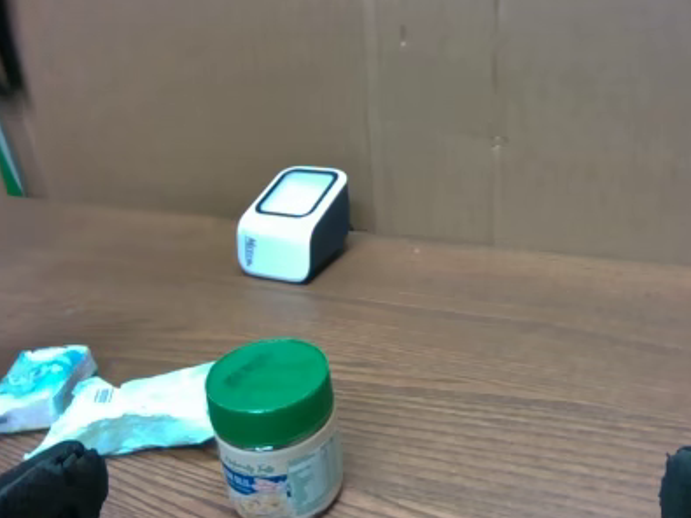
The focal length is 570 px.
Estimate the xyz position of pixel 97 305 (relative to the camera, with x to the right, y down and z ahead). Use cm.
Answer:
(-24.7, 4.7, 59.0)

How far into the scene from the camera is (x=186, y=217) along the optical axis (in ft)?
2.686

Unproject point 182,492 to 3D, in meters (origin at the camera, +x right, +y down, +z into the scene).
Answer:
(-0.096, 0.140, 0.346)

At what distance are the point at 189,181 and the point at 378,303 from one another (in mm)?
419

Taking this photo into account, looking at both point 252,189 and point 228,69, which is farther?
point 252,189

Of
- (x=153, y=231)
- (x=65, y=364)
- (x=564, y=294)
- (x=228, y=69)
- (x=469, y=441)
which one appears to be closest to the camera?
(x=469, y=441)

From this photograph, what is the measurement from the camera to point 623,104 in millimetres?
522

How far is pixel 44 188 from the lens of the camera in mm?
1021

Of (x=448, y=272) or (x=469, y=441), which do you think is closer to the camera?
(x=469, y=441)

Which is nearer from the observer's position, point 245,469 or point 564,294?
point 245,469

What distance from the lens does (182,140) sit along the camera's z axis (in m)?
0.813

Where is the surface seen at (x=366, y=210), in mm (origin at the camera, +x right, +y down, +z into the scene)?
(28, -59, 702)

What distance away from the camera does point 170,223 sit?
80.0 centimetres

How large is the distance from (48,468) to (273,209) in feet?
1.741

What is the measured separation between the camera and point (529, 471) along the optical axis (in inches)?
13.00

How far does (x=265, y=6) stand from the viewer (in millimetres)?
663

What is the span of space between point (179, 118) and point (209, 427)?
1.792 ft

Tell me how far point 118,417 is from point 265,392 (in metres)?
0.137

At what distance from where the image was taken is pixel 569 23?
518mm

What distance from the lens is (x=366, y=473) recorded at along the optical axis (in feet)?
1.127

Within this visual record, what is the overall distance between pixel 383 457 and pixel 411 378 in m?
0.084

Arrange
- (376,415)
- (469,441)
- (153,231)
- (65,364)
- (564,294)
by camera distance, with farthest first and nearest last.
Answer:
(153,231), (564,294), (65,364), (376,415), (469,441)

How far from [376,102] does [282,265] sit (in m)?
0.214
